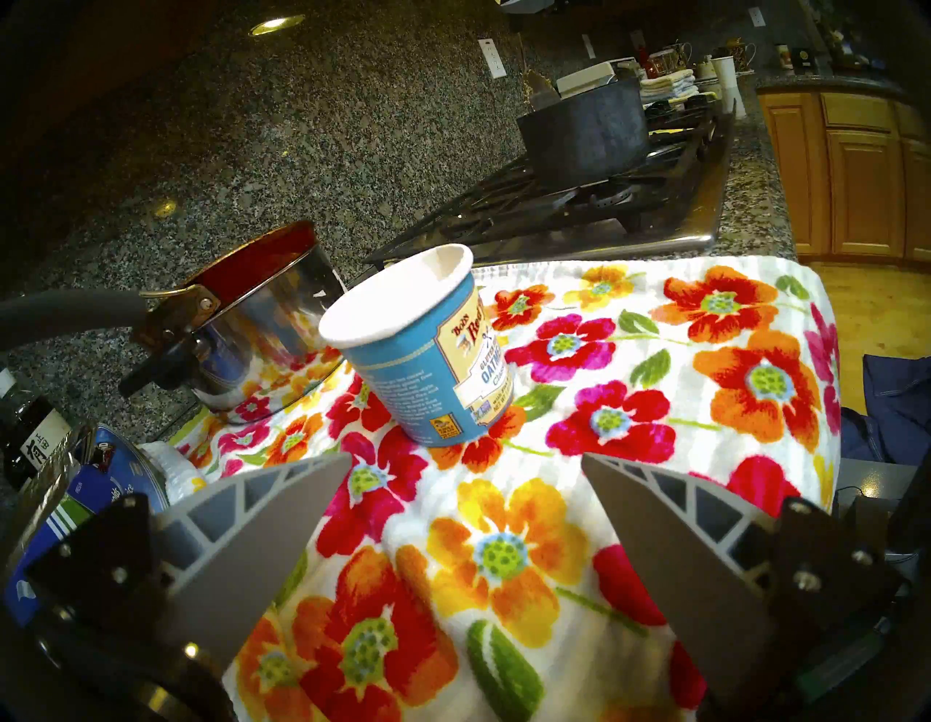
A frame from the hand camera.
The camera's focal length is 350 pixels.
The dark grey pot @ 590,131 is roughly 9.5 centimeters across.
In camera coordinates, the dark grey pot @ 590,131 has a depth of 34.8 centimeters.
